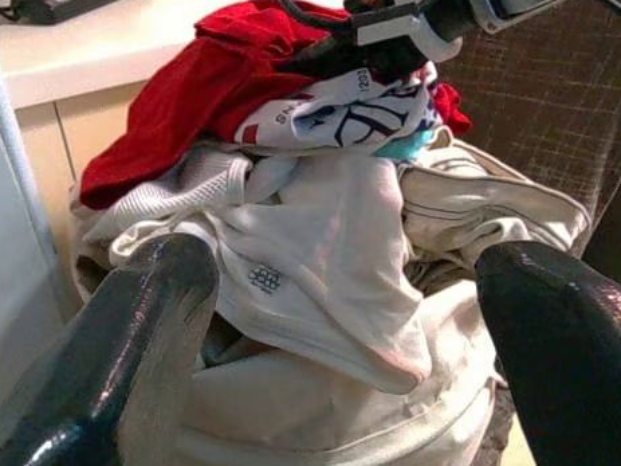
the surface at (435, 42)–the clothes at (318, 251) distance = 13.6 cm
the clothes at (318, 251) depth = 27.8 cm
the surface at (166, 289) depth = 7.6 cm
